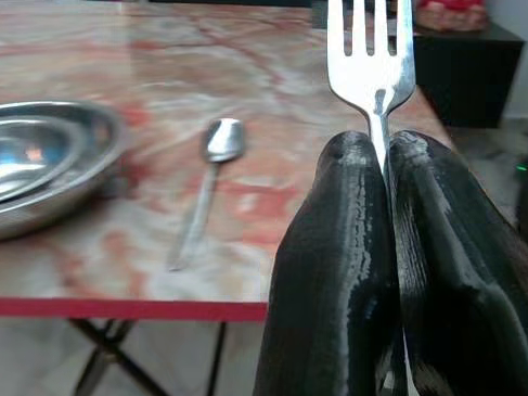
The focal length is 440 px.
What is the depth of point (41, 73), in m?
0.546
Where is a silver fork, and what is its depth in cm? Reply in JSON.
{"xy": [378, 81], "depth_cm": 11.4}
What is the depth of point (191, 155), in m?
0.381
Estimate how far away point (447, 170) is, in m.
0.074
